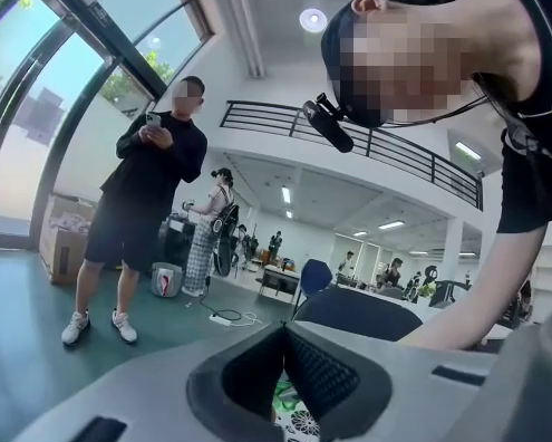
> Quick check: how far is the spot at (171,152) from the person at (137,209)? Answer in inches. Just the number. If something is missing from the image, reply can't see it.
13.6
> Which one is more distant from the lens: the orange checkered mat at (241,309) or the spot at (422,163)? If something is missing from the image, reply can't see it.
can't see it
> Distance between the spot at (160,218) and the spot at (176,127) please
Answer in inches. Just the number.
21.3
